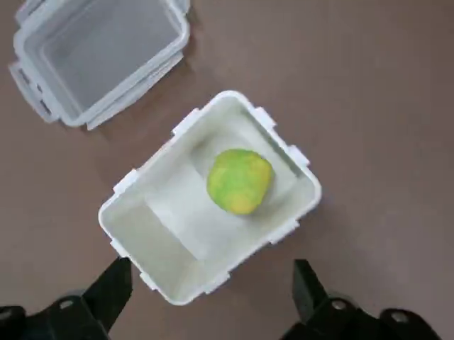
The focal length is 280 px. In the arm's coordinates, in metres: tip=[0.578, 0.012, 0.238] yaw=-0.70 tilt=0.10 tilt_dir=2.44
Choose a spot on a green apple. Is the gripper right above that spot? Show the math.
Green apple: at (240, 180)
Going straight down, the gripper lands at: (239, 196)
Offset right in the picture ≈ 0.000 m
Offset up in the picture ≈ 0.020 m
Picture right, in the arm's axes = (cos(yaw), sin(yaw)) = (cos(-0.70), sin(-0.70)) = (0.765, -0.644)
Picture up, in the arm's axes = (-sin(yaw), cos(yaw)) = (0.644, 0.765)
Move = offset right * picture right + offset up * picture up = 0.000 * (0.765, -0.644) + 0.020 * (0.644, 0.765) = (0.013, 0.015) m
New position = tip + move = (0.578, 0.012) + (0.013, 0.015) = (0.591, 0.027) m
Length of the move = sqrt(0.013^2 + 0.015^2) = 0.01985 m
Lined up (within 0.02 m)? 0.01985 < 0.02, so yes
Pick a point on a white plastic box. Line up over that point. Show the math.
White plastic box: at (168, 146)
Going straight down, the gripper lands at: (239, 196)
Offset right in the picture ≈ -0.073 m
Offset up in the picture ≈ 0.062 m
Picture right, in the arm's axes = (cos(yaw), sin(yaw)) = (cos(-0.70), sin(-0.70)) = (0.765, -0.644)
Picture up, in the arm's axes = (-sin(yaw), cos(yaw)) = (0.644, 0.765)
Move = offset right * picture right + offset up * picture up = -0.073 * (0.765, -0.644) + 0.062 * (0.644, 0.765) = (-0.016, 0.094) m
New position = tip + move = (0.578, 0.012) + (-0.016, 0.094) = (0.562, 0.106) m
Length of the move = sqrt((-0.016)^2 + 0.094^2) = 0.095 m
Already lined up (within 0.02 m)? 0.095 >= 0.02, so no
